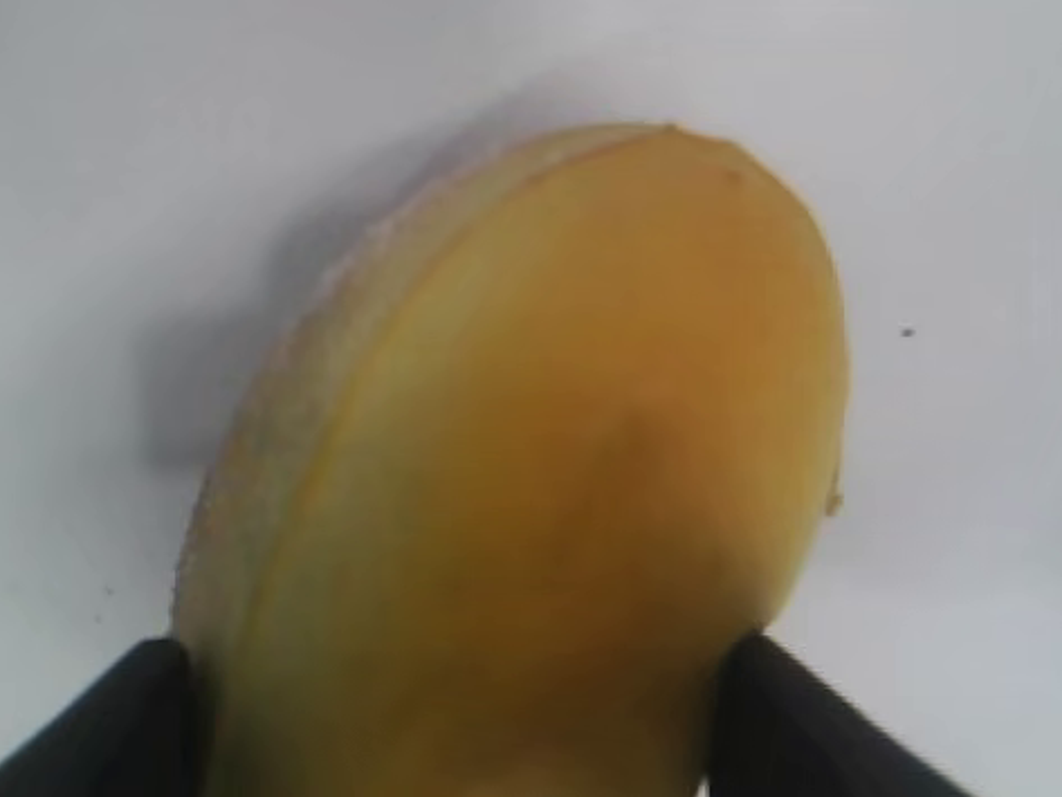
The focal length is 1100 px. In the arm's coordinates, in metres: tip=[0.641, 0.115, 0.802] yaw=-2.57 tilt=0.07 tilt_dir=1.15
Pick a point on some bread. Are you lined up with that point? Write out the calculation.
Bread: at (546, 530)
Spot straight below the gripper: (453, 717)
Offset right in the image: about 0.008 m
Offset up in the image: about 0.029 m
Image right, in the arm's axes = (cos(yaw), sin(yaw)) = (cos(-2.57), sin(-2.57)) = (-0.841, -0.541)
Image up, in the arm's axes = (-sin(yaw), cos(yaw)) = (0.541, -0.841)
Move = offset right * image right + offset up * image up = 0.008 * (-0.841, -0.541) + 0.029 * (0.541, -0.841) = (0.009, -0.029) m
New position = tip + move = (0.641, 0.115) + (0.009, -0.029) = (0.650, 0.086) m
Distance to move = sqrt(0.009^2 + (-0.029)^2) = 0.030 m
Lined up (within 0.02 m)? 0.030 >= 0.02, so no
